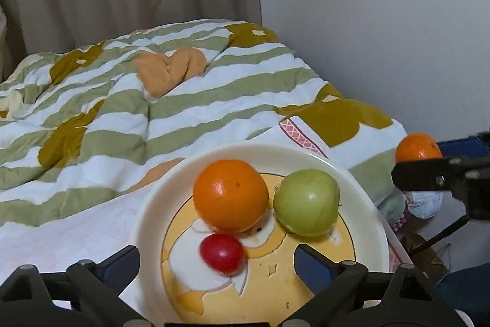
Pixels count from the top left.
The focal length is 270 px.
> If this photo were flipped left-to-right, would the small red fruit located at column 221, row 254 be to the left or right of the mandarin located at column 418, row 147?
right
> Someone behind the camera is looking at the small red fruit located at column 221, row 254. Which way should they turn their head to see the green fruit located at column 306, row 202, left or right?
right
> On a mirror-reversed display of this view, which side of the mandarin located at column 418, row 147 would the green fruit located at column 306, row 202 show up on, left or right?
right
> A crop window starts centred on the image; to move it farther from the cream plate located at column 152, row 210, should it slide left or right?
right
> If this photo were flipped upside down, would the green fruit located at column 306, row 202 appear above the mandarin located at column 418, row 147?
yes
